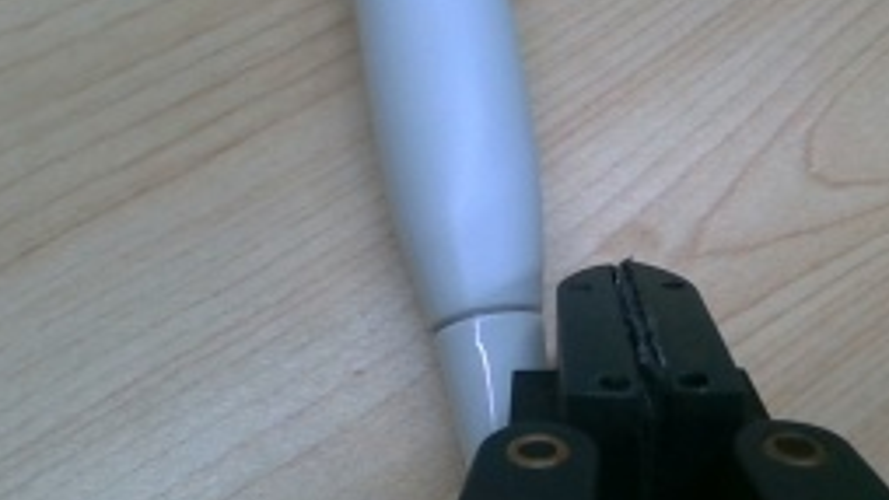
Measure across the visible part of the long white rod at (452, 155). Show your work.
Real size: about 2.3 cm
Edge pixels: (383, 167), (535, 142)
Apparent size = sqrt((535 - 383)^2 + (167 - 142)^2) = 154 px
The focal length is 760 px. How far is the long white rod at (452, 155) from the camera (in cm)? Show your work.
Depth = focal length * real size / apparent size = 760 * 2.3 / 154 = 11.4 cm
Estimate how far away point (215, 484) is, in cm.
11.0
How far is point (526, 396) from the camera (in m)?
0.09
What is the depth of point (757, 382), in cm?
12.5
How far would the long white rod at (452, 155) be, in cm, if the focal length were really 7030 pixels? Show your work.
Depth = focal length * real size / apparent size = 7030 * 2.3 / 154 = 105.0 cm
